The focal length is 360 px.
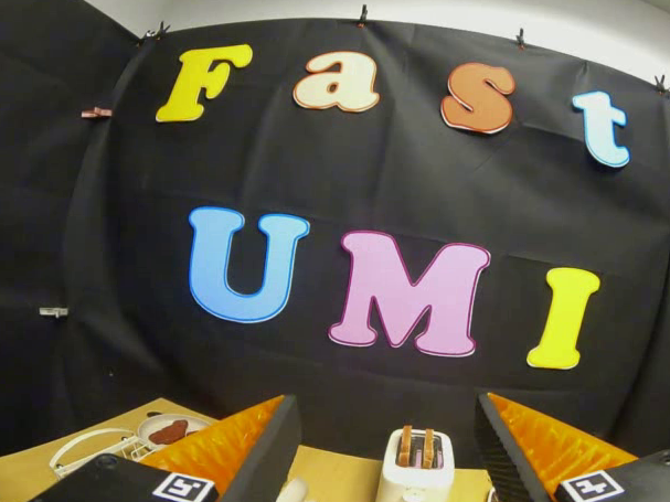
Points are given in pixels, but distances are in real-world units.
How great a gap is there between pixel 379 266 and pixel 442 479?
1.816ft

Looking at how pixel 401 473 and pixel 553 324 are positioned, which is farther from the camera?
pixel 553 324

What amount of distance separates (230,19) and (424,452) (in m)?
1.589

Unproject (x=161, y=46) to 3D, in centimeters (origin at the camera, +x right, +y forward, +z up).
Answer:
(-68.6, 102.0, 85.4)

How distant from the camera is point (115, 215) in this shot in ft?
3.220

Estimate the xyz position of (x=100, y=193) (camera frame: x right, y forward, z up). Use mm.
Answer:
(-783, 998, 214)

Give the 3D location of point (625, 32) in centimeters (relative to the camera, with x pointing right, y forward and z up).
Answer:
(106.5, 79.2, 101.5)

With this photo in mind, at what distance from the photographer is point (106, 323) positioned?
3.159ft

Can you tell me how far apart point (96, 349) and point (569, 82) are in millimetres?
1730

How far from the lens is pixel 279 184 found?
2.963 feet

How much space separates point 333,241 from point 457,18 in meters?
0.940

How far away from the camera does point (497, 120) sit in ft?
2.722

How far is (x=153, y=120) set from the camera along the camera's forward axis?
0.985 m

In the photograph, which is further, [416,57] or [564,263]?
[416,57]

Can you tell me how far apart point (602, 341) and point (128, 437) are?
123.7cm

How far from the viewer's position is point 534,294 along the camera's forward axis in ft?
2.590

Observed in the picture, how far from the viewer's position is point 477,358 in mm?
799

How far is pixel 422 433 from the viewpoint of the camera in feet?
2.008

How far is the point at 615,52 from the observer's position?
2.602 feet

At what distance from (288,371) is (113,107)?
3.804ft

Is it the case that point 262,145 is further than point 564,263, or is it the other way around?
point 262,145
